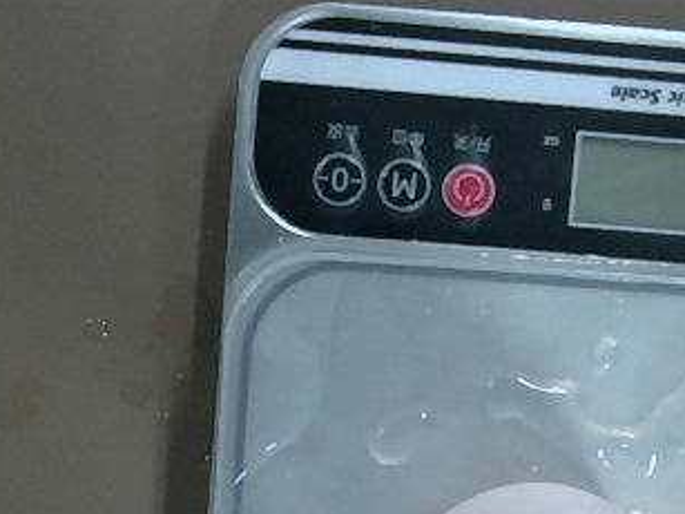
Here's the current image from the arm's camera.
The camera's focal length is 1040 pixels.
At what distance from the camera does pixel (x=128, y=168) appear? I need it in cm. ~25.1 cm
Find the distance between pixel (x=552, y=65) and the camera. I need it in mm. ~234 mm
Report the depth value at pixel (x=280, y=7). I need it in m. ~0.251 m
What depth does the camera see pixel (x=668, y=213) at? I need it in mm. ~237 mm
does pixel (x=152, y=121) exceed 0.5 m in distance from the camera nope
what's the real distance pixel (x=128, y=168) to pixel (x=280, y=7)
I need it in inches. ~2.1 in
